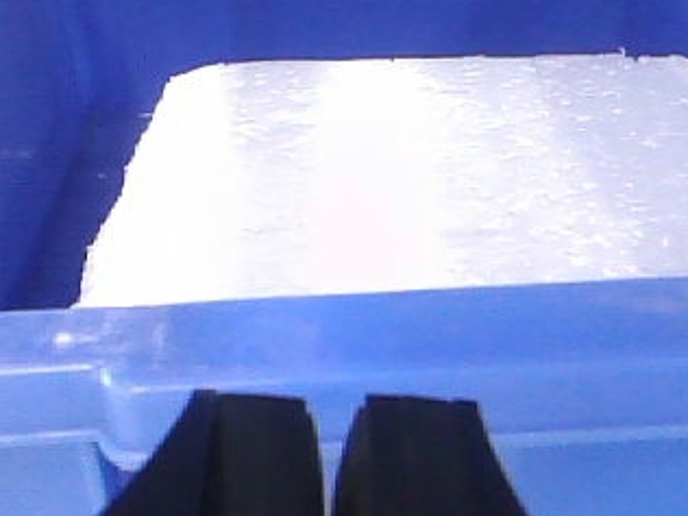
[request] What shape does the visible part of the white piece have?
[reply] It looks like a flat, four-sided slab with a slanted left edge.
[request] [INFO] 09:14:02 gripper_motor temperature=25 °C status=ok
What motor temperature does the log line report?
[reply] 25 °C
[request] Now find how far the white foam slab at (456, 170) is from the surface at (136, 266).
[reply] ~126 mm
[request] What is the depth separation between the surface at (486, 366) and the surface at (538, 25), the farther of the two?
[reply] ~457 mm
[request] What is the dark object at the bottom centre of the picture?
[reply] the gripper's black jaws
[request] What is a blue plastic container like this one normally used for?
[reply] holding and carrying things
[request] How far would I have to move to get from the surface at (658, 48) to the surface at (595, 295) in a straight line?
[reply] ~419 mm
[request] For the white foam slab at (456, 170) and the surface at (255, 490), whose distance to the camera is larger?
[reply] The white foam slab at (456, 170)
